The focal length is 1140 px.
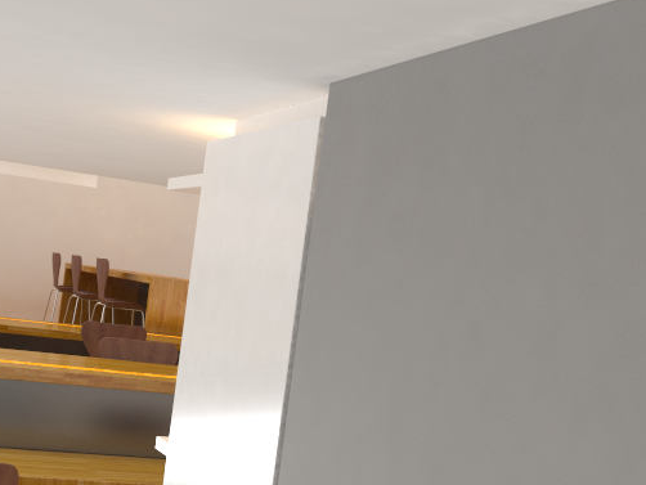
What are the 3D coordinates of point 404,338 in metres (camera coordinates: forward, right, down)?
(0.85, 0.06, 0.07)

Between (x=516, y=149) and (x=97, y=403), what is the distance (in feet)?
12.7

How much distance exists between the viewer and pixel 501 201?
0.75 m

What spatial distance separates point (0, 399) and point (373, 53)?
145 inches

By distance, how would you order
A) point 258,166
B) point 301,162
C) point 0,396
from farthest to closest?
point 0,396
point 258,166
point 301,162

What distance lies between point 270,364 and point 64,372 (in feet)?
11.2

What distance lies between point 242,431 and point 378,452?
0.30 m

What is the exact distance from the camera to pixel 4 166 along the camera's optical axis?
11.1m

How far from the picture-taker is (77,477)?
3881 millimetres

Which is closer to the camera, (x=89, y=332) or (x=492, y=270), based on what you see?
(x=492, y=270)

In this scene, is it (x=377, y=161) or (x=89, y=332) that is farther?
(x=89, y=332)

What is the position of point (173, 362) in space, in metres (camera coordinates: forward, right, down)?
(5.44, -0.72, 0.58)

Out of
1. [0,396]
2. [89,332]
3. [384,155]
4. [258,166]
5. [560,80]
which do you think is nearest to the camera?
[560,80]

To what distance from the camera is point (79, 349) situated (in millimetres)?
7478

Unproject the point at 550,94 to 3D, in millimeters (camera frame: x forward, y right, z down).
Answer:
(718, 140, -91)

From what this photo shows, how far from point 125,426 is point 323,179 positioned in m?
3.61

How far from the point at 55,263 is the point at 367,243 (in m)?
9.48

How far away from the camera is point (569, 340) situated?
2.18 feet

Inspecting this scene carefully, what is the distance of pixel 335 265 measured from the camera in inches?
38.5

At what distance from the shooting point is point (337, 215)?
987mm

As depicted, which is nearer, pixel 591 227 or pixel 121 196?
pixel 591 227

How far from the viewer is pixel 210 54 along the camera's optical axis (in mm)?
976

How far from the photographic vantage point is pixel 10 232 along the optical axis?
10902mm
